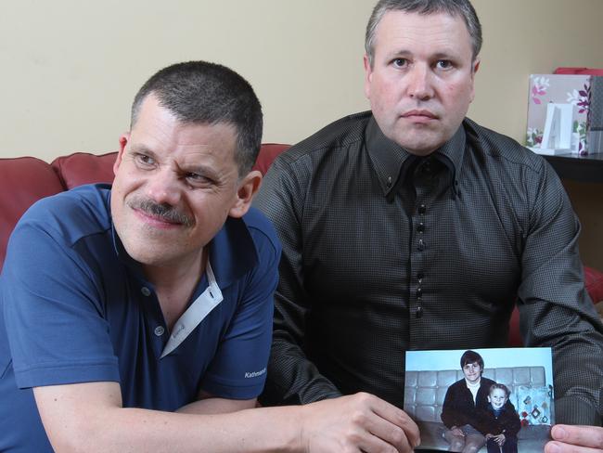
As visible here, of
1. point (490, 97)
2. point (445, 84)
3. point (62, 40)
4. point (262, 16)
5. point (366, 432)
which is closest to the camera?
point (366, 432)

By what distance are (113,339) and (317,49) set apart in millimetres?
1527

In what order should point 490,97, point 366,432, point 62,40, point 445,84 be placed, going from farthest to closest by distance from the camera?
point 490,97 > point 62,40 > point 445,84 > point 366,432

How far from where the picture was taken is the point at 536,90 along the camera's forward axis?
3.17m

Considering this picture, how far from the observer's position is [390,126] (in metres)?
1.45

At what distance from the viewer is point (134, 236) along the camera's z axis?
1.02m

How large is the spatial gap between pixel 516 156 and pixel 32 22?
1.18m

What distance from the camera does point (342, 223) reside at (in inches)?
59.6

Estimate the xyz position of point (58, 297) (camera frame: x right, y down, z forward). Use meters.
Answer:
(-0.32, 0.09, 0.97)

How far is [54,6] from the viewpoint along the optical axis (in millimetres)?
1799

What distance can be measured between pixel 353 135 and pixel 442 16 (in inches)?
12.6

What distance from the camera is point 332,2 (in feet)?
7.85

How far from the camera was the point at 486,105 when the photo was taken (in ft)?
9.83

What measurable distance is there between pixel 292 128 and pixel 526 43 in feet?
4.34

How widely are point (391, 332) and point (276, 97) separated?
103 cm

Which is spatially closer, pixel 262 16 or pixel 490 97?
pixel 262 16

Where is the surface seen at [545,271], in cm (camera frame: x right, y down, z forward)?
(49, 9, 146)

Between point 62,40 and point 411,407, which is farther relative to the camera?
point 62,40

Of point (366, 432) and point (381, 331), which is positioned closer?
point (366, 432)

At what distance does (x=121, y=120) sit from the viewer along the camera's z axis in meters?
1.96

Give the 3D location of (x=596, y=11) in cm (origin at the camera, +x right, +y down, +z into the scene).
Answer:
(138, -100, 341)

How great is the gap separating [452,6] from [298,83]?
3.14ft

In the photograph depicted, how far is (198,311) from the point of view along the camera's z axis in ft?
3.80
